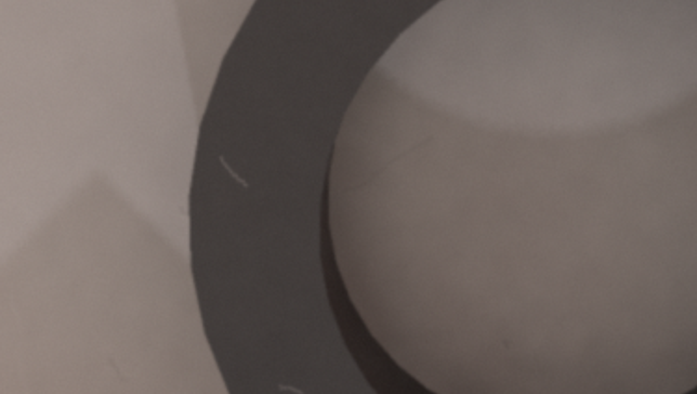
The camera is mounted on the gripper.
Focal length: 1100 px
Operator: Camera-to-surface at 601,170 range?
[A] 73.8 centimeters
[B] 17.3 centimeters
[C] 28.0 centimeters
[D] 45.5 centimeters
Robot: B
Operator: Camera distance of the surface at 677,125?
[A] 61.2 centimeters
[B] 17.1 centimeters
[C] 32.4 centimeters
[D] 9.1 centimeters
Robot: B
Operator: Quick one: depth of the surface at 132,207?
[A] 1.7 centimeters
[B] 3.7 centimeters
[C] 8.0 centimeters
[D] 17.7 centimeters
Robot: D
Operator: Determine the distance from the surface at 601,170 to the surface at 144,183.
[A] 3.7 centimeters
[B] 14.1 centimeters
[C] 7.2 centimeters
[D] 1.9 centimeters
Robot: C
Operator: Please tell me the depth of the surface at 144,183 as seen from the camera.
[A] 17.6 centimeters
[B] 27.1 centimeters
Robot: A
